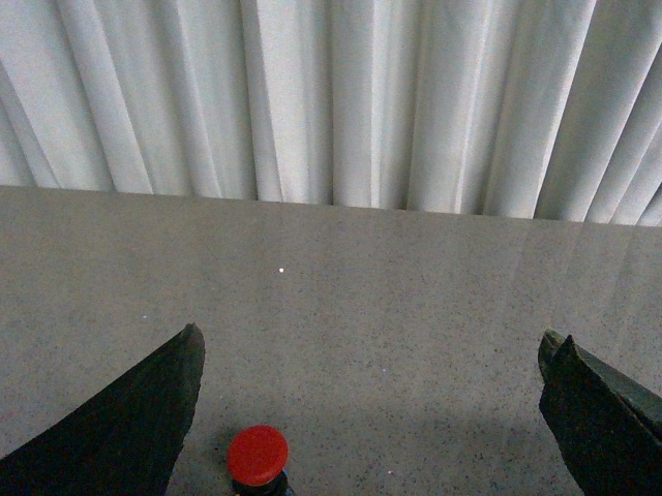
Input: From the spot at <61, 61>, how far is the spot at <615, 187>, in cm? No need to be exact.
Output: 87
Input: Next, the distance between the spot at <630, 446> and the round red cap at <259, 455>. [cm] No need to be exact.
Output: 22
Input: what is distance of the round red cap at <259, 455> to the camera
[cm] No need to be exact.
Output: 25
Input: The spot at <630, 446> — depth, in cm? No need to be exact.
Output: 7
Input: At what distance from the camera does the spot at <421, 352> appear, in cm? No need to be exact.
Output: 42
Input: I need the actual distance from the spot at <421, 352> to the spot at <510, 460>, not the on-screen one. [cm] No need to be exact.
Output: 13
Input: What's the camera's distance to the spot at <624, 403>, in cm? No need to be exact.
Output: 7
